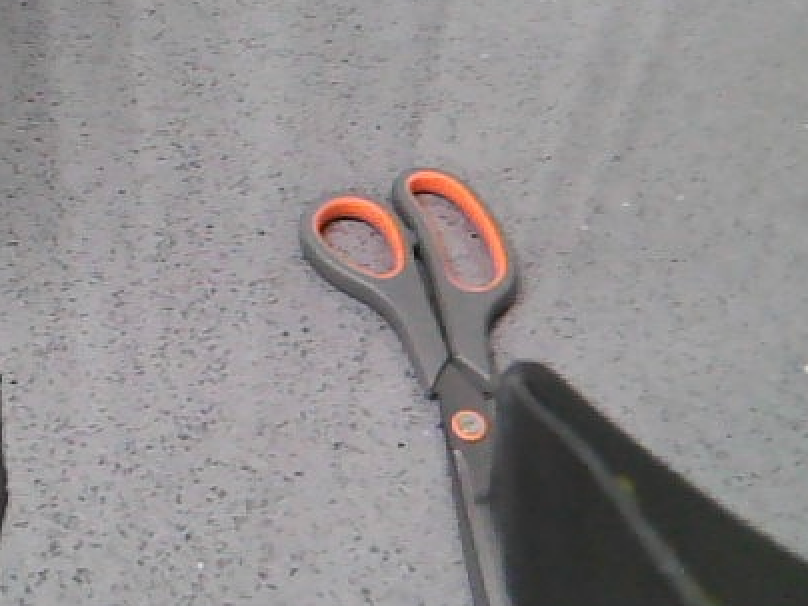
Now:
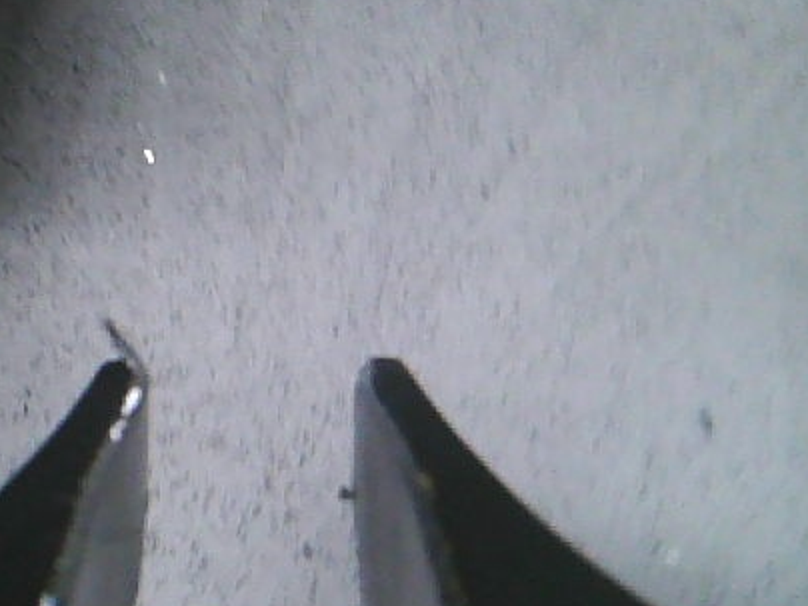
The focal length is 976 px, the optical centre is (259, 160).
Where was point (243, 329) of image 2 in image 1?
[21, 392]
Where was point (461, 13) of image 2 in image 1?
[219, 91]
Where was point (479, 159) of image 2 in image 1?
[251, 204]
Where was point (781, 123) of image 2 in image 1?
[524, 137]
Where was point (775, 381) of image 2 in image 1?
[564, 347]
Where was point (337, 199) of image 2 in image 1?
[113, 259]
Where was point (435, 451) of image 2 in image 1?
on the gripper
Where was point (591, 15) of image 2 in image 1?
[339, 78]
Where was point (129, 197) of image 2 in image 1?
out of view
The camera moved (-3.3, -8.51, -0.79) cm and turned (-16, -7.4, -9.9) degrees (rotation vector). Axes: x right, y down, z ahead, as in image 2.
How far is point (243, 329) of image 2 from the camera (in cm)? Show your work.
Match in image 1: (21, 392)
Lens distortion: small
Without the rotation = (21, 392) rotated by (16, 7.4, 9.9) degrees = (143, 82)
Shift in y = 82 − 329 = -247 px
Pixels from centre = 82 − 160 = -78 px
Depth = (focal length × move down − pixels from centre × move ahead) / shift = (976 × (-8.51) − (-78) × (-0.79)) / (-247) = (-8305.76 − 61.62) / (-247) = -8367.38 / (-247) = 33.9 cm
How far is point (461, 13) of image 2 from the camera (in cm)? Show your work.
Match in image 1: (219, 91)
Lens distortion: small
Without the rotation = (219, 91) rotated by (16, 7.4, 9.9) degrees = (385, -191)
Shift in y = -191 − 13 = -204 px
Pixels from centre = -191 − 160 = -351 px
Depth = (focal length × move down − pixels from centre × move ahead) / shift = (976 × (-8.51) − (-351) × (-0.79)) / (-204) = (-8305.76 − 277.29) / (-204) = -8583.05 / (-204) = 42.1 cm
